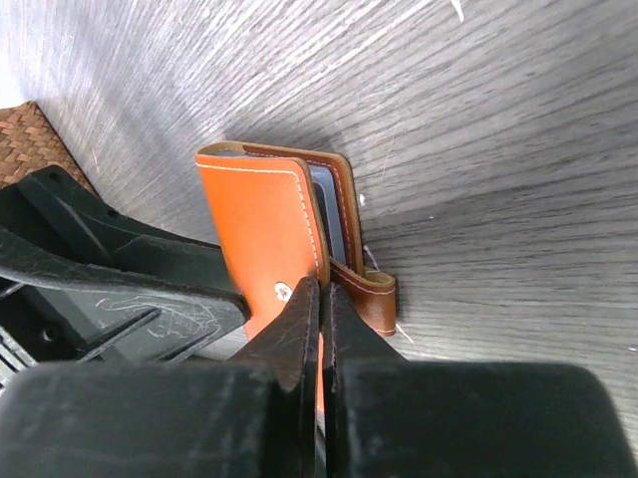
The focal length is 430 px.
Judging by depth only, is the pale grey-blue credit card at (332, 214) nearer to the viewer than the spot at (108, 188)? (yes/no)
yes

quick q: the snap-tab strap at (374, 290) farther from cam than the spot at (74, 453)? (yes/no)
yes

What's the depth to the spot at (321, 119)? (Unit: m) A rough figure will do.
0.14m

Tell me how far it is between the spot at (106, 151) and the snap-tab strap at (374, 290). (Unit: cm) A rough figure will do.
28cm

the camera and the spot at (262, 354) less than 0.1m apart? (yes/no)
yes

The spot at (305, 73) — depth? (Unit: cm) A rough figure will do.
13cm

